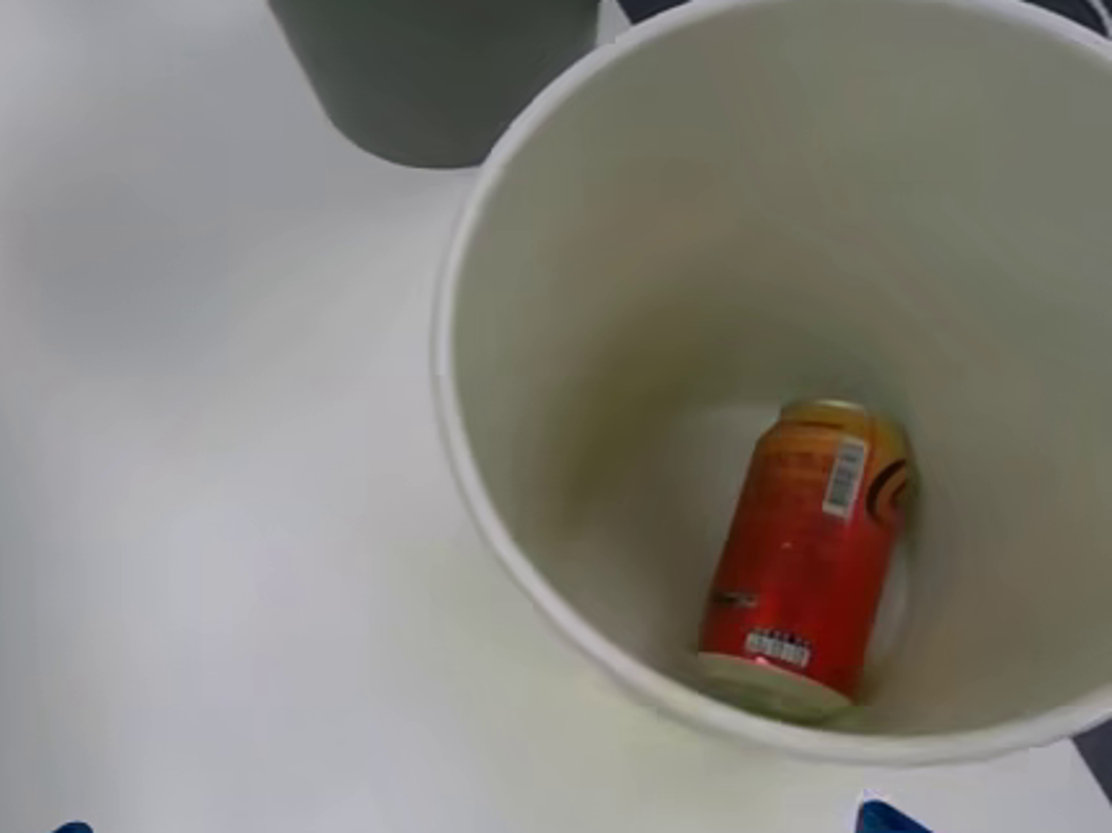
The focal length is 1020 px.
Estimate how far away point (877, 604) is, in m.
0.40
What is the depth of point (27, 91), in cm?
58.9
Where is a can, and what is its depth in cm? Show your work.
Position in the image: (802, 567)
Opposite edges: (729, 534), (882, 581)
Span in the image = √((882 - 729)² + (581 - 534)²) = 160 px
True span ≈ 6.1 cm
Distance = focal length · true span / span in the image = 1020 · 6.1 / 160 = 38.9 cm
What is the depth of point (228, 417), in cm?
51.6
